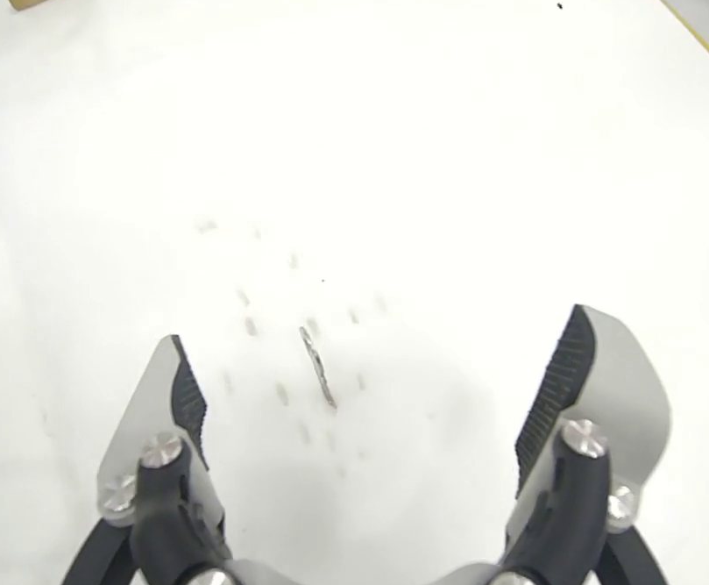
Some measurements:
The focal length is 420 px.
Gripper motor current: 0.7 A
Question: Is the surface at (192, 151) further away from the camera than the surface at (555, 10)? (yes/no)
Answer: No

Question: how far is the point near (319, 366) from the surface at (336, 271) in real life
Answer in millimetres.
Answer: Around 43 millimetres

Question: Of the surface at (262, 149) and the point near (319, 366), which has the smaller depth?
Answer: The point near (319, 366)

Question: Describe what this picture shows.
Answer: An open two-jawed gripper is over a white surface with a thin, dark silvery object and some faint grey smudges on it.

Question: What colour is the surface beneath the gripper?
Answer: White

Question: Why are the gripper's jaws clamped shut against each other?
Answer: They aren't shut; the jaws are wide open with a gap between them.

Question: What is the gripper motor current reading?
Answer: 0.7 A

